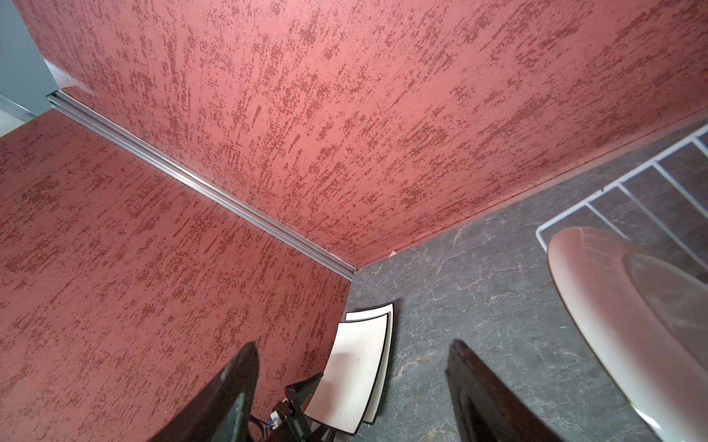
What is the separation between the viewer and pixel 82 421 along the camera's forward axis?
1.579 ft

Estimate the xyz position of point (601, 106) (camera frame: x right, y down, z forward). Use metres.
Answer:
(0.336, -0.136, 0.332)

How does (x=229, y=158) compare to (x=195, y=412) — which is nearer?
(x=195, y=412)

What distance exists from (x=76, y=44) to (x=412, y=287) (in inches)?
33.24

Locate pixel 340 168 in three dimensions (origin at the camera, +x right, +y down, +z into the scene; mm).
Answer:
(-21, -97, 549)

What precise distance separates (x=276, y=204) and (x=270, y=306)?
11.18 inches

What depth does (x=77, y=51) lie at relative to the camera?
510 mm

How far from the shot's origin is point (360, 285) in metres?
0.790

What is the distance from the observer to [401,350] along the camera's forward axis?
0.505 meters

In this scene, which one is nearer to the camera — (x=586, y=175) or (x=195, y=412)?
(x=195, y=412)

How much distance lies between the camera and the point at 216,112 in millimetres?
526

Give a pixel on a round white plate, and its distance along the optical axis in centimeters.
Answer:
(613, 325), 12.7 centimeters

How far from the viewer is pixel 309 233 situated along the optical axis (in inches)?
32.13

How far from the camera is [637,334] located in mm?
123

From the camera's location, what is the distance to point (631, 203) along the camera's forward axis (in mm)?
307

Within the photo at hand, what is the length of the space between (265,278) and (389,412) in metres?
0.477

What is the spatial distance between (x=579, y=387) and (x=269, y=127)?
59.3 cm

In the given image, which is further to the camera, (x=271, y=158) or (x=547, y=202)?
(x=271, y=158)
